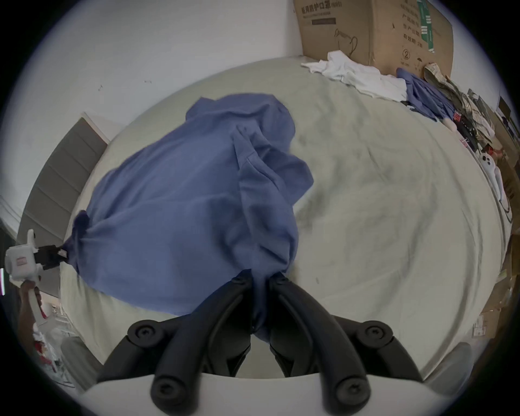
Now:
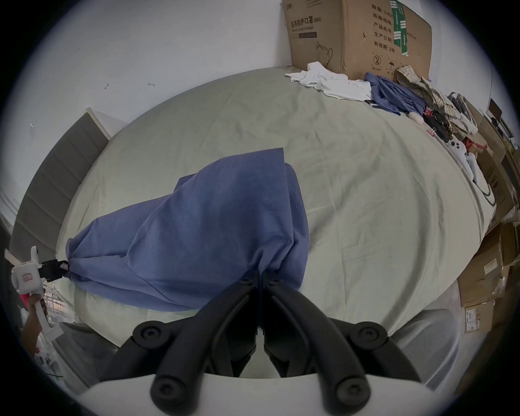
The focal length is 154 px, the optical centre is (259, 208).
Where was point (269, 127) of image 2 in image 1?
[303, 135]
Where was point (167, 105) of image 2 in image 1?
[166, 103]
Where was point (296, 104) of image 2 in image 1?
[329, 102]
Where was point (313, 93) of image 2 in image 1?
[343, 87]
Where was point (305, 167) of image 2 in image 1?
[367, 208]
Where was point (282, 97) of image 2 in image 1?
[308, 91]
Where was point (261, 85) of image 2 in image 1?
[276, 76]
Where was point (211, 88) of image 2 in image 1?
[215, 82]
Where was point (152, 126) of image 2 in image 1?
[148, 129]
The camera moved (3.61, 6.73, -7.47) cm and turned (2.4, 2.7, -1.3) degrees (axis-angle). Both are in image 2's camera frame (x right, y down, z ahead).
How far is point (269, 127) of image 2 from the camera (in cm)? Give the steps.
Match in image 1: (303, 135)
Lens distortion: too large to triangulate
Depth by eye ≈ 27.6 cm
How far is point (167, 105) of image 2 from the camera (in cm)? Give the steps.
Match in image 1: (166, 103)
Lens distortion: too large to triangulate
Depth by eye ≈ 62.2 cm
